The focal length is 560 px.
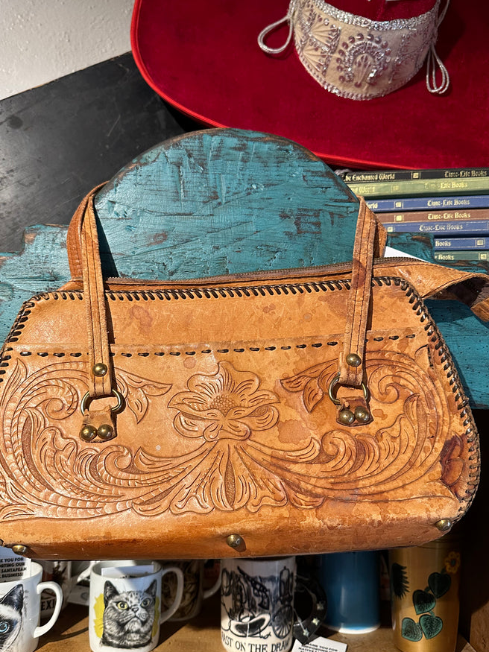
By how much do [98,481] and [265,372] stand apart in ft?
0.59

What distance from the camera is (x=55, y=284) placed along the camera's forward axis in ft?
2.02

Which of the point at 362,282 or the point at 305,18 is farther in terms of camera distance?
the point at 305,18

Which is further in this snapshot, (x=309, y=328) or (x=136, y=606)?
(x=136, y=606)

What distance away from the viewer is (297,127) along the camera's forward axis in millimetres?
921

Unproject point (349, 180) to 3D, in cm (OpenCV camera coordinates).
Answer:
(16, -22, 85)

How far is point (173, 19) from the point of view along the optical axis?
881 millimetres

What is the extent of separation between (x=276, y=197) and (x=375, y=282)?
151 mm

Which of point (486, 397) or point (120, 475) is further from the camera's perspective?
point (486, 397)

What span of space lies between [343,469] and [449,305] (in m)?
0.25

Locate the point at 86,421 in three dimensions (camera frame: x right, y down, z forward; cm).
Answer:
(-15, 9, 51)

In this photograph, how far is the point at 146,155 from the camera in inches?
23.9

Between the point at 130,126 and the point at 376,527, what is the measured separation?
874mm

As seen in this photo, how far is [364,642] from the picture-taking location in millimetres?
790

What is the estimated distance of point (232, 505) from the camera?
486 millimetres

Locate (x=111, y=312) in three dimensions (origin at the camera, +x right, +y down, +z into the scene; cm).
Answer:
(-13, -1, 54)

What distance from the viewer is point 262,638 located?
0.74 meters

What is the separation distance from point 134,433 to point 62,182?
27.5 inches

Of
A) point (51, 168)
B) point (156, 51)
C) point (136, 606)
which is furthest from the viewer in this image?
point (51, 168)

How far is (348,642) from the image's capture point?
786 mm

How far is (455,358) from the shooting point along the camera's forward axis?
63 centimetres

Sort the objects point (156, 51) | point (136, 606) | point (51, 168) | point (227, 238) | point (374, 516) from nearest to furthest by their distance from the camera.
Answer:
point (374, 516), point (227, 238), point (136, 606), point (156, 51), point (51, 168)

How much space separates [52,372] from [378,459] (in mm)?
312
